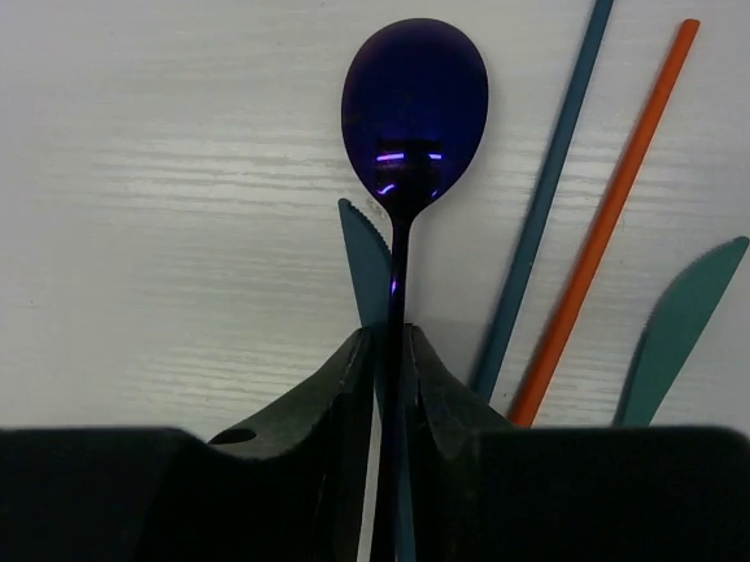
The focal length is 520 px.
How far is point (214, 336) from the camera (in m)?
0.161
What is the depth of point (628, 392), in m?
0.152
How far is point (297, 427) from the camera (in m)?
0.078
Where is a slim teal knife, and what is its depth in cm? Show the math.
Position in the image: (679, 319)
Edges: (651, 315), (695, 339)
Apparent span = sqrt((695 - 651)**2 + (339 - 315)**2) = 50 px
Physical span ~ 1.5 cm
Distance = focal length * physical span / apparent span = 520 * 1.5 / 50 = 15.6 cm
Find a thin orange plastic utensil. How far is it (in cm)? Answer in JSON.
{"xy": [523, 412], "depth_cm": 15.3}
